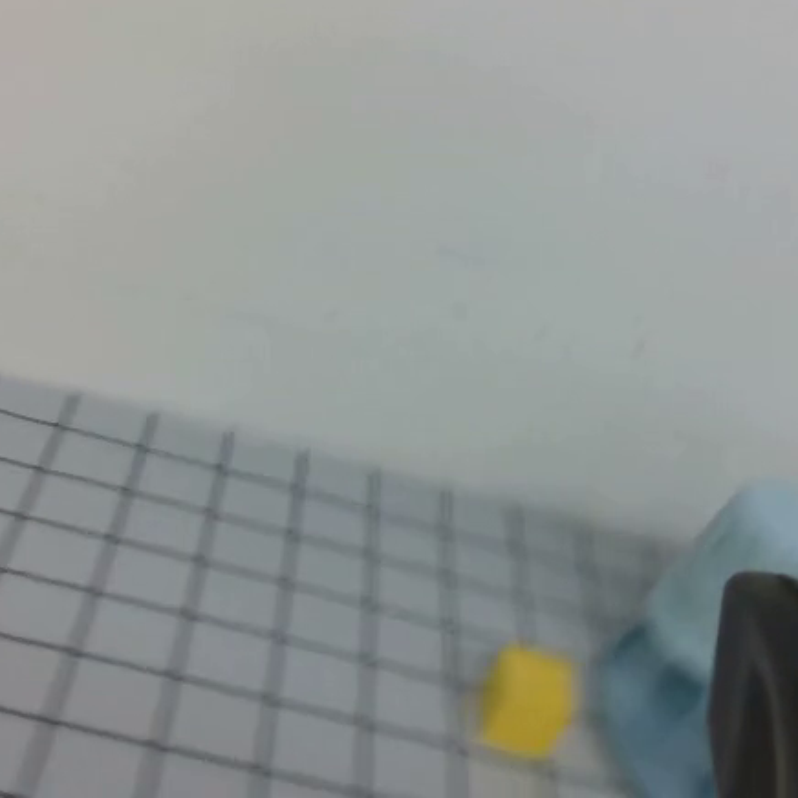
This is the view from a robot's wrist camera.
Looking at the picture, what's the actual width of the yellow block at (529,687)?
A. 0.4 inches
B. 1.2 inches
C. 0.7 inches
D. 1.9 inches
D.
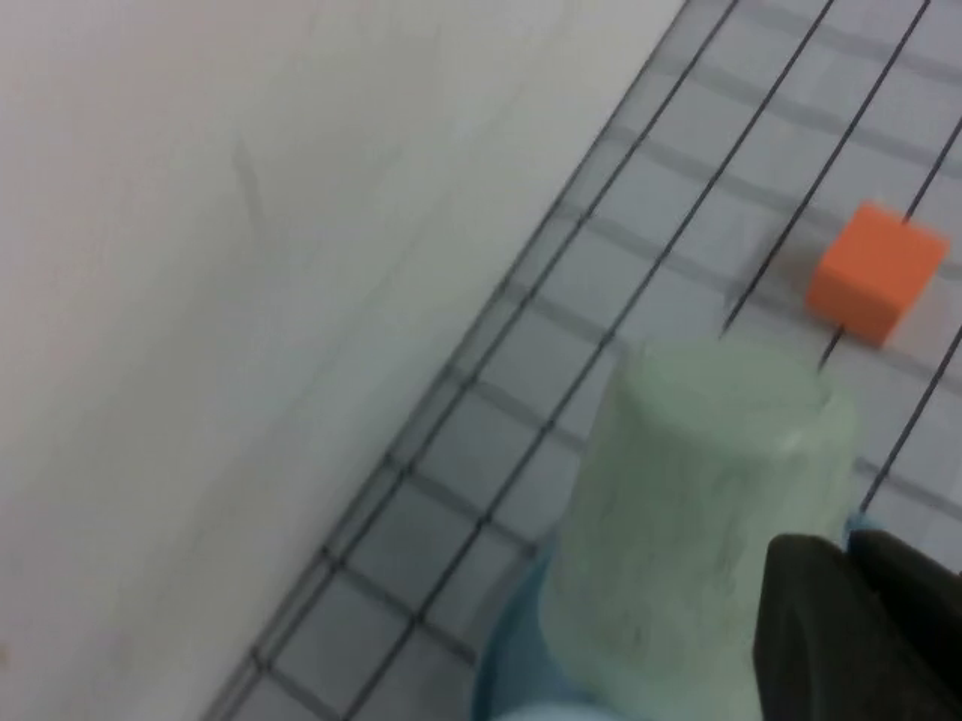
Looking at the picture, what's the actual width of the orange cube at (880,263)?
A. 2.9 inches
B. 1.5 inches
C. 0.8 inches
B.
